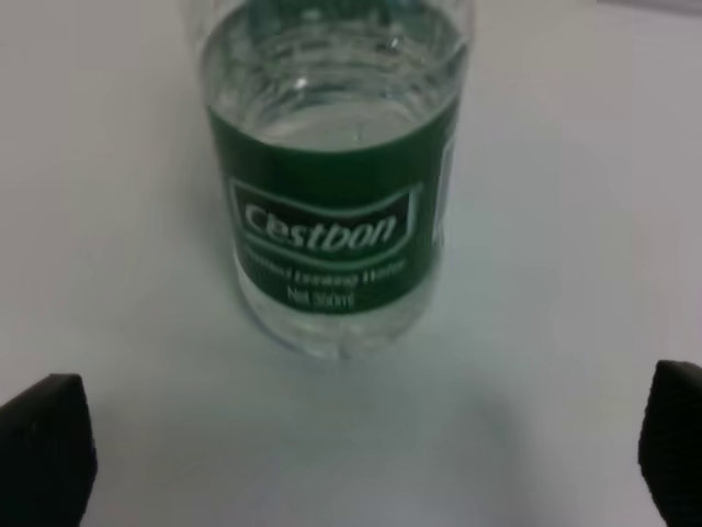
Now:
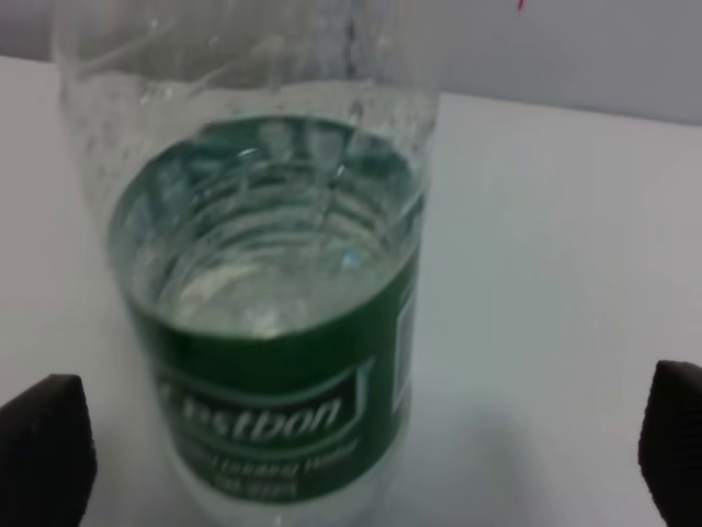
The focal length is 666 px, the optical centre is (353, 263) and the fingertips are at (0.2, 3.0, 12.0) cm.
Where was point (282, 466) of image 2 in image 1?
[343, 277]
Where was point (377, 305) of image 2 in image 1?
[428, 136]
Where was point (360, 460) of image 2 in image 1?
[405, 280]
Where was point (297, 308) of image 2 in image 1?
[362, 133]
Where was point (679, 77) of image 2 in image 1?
out of view
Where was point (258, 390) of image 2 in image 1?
[330, 203]
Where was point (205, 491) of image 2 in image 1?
[275, 307]
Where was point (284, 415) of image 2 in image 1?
[349, 229]
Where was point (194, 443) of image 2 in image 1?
[271, 259]
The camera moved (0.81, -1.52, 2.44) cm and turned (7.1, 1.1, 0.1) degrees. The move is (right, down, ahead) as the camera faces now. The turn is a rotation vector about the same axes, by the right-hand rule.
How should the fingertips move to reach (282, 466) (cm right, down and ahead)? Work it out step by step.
Same point in image 1: (343, 277)
Lens distortion: small
Corrected for the turn = (343, 277) rotated by (-7.1, -1.1, -0.1) degrees = (330, 360)
Disparity in y = 360 - 466 = -106 px
Pixels from centre = 360 - 263 = 97 px
Depth = (focal length * move down - pixels from centre * move ahead) / disparity = (666 * (-1.52) - 97 * 2.44) / (-106) = (-1012.32 - 236.68) / (-106) = -1249 / (-106) = 11.8 cm
Right of the camera = (x - centre x) * depth / focal length = (282 - 353) * 11.8 / 666 = -1.3 cm
Down from the camera = (y - centre y) * depth / focal length = (466 - 263) * 11.8 / 666 = 3.6 cm
From the fingertips = (right, down, depth) - fingertips = (-1.3, 3.6, 11.8) - (0.2, 3.0, 12.0) = (-1.5, 0.6, -0.2) cm
Between the fingers? yes
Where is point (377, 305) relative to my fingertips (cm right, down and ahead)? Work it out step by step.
Same point in image 1: (428, 136)
Lens distortion: small
Corrected for the turn = (428, 136) rotated by (-7.1, -1.1, -0.1) degrees = (414, 220)
Disparity in y = 220 - 305 = -85 px
Pixels from centre = 220 - 263 = -43 px
Depth = (focal length * move down - pixels from centre * move ahead) / disparity = (666 * (-1.52) - (-43) * 2.44) / (-85) = (-1012.32 - (-104.92)) / (-85) = -907.4 / (-85) = 10.7 cm
Right of the camera = (x - centre x) * depth / focal length = (377 - 353) * 10.7 / 666 = 0.4 cm
Down from the camera = (y - centre y) * depth / focal length = (305 - 263) * 10.7 / 666 = 0.7 cm
From the fingertips = (right, down, depth) - fingertips = (0.4, 0.7, 10.7) - (0.2, 3.0, 12.0) = (0.2, -2.3, -1.3) cm
Between the fingers? no
